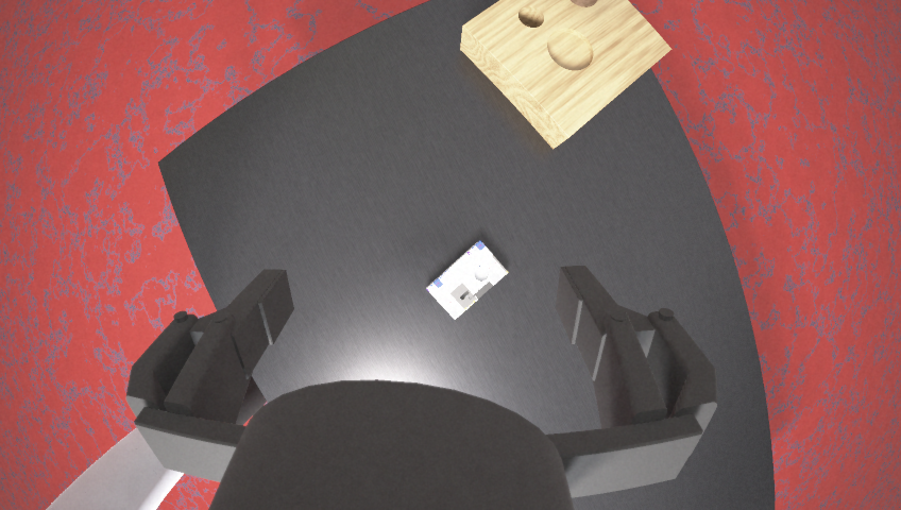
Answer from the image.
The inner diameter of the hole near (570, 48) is 2 in.
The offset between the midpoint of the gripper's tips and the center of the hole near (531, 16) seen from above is 10 in.
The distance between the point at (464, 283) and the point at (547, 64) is 9 in.
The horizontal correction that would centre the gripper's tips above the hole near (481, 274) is 2 in.
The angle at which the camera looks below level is 86°.
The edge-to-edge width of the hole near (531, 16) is 1 in.
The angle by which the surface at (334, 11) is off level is 0°.
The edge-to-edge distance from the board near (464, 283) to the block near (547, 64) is 5 in.
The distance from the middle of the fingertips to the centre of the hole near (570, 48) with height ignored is 9 in.
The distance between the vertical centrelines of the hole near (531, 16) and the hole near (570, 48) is 2 in.
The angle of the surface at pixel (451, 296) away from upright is 90°.
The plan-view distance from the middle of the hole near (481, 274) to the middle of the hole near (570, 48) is 9 in.
